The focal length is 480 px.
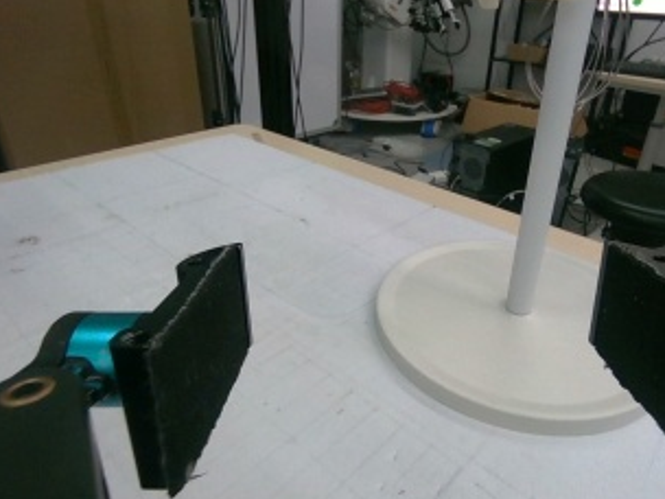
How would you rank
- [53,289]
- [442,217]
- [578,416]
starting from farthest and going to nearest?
[442,217] → [53,289] → [578,416]

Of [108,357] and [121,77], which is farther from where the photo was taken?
[121,77]

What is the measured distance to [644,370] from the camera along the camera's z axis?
8.1 centimetres

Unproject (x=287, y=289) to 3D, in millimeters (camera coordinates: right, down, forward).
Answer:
(-35, 32, 384)

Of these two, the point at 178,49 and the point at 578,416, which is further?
the point at 178,49

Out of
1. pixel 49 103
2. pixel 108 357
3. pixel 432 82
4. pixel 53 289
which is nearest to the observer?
pixel 108 357

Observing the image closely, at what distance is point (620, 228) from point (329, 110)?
1.93 m

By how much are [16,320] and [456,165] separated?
5.314ft

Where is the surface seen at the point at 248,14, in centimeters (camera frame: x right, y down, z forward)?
(-25.5, -72.3, 148.6)

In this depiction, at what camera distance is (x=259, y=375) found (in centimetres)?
30.3

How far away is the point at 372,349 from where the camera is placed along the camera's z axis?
320 mm

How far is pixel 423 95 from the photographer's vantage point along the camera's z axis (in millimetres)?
3072

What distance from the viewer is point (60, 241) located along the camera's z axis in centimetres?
45.8

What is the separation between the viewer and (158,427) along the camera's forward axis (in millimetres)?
68

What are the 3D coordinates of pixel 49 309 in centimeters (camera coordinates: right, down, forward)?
(-20.7, 4.4, 36.6)

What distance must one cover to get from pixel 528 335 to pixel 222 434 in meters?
0.20

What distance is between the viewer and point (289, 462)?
247 millimetres

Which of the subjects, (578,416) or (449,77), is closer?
(578,416)

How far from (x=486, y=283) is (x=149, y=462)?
333mm

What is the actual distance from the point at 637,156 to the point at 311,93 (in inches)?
71.04

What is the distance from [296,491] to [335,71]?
8.642 feet

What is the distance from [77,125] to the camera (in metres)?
1.83

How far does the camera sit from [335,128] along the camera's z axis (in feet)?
9.34
